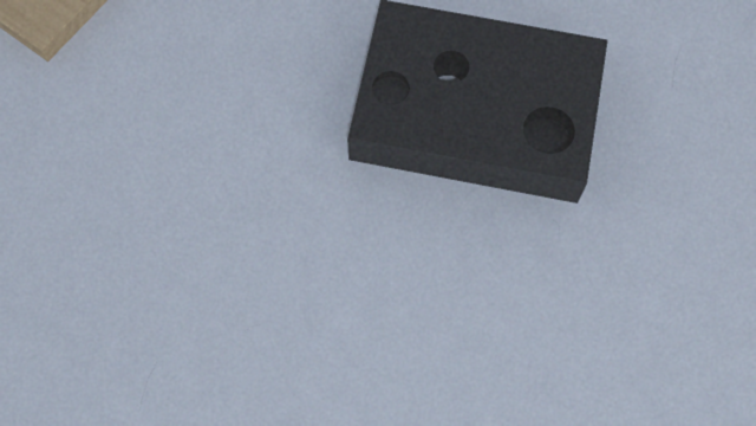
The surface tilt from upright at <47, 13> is 90 degrees.
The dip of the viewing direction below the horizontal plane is 69 degrees.
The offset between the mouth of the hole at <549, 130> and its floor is 1.2 cm.
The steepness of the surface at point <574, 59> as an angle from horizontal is 0 degrees.
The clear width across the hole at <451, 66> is 1.7 cm.
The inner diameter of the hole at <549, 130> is 2.4 cm.
